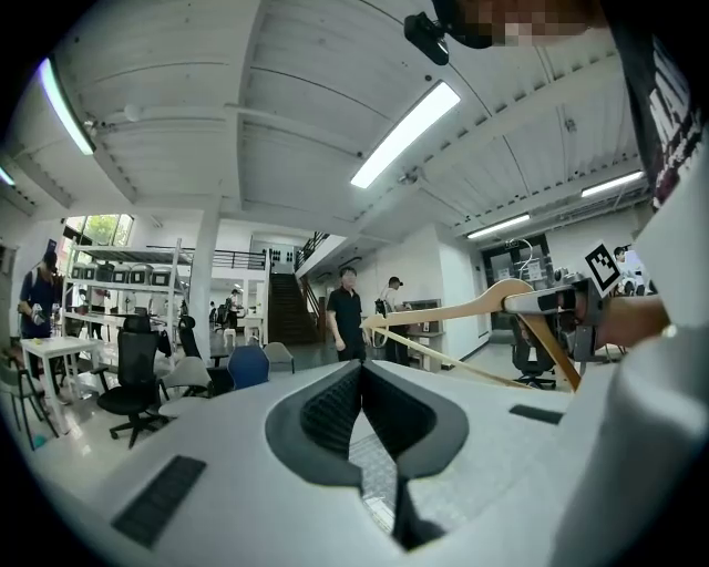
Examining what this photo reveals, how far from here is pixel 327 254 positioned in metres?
4.070

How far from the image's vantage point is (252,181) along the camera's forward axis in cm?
179.0

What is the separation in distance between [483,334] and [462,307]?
4731 mm

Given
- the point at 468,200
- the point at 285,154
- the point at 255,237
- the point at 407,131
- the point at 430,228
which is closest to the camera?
the point at 407,131

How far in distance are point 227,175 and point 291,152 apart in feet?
3.099

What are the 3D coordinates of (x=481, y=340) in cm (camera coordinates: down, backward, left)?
(145.9, -343.2, -306.4)

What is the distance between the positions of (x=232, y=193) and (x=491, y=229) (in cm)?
428.3

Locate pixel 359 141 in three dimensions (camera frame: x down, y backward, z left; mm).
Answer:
(-1420, -1399, -29)

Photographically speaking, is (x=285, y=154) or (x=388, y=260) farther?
(x=388, y=260)

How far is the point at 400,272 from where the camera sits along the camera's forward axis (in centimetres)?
366.8

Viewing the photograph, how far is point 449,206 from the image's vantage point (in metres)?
2.530

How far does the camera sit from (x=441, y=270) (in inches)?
111.59

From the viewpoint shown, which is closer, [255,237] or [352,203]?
[352,203]

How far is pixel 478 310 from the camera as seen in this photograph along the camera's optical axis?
0.213 m

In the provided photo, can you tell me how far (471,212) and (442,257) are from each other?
3.467 ft

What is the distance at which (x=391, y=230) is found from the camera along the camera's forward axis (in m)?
3.469

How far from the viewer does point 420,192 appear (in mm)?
2211
